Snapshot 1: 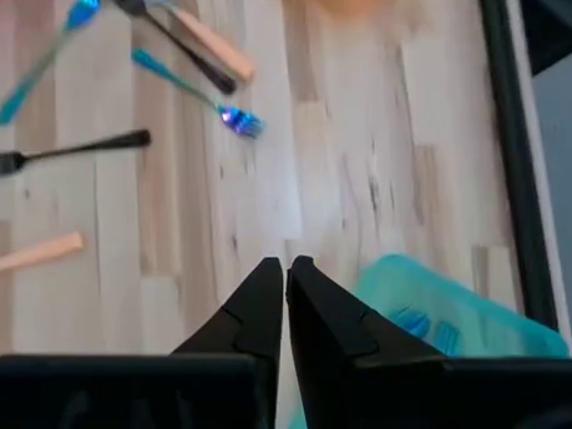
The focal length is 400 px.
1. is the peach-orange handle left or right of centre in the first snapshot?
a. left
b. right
a. left
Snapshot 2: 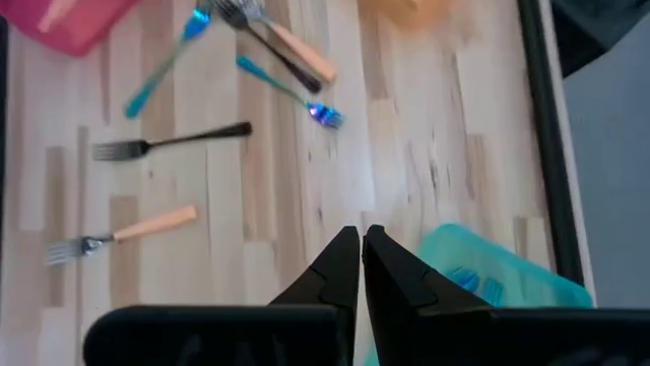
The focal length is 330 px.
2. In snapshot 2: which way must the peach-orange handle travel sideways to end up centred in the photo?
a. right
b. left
a. right
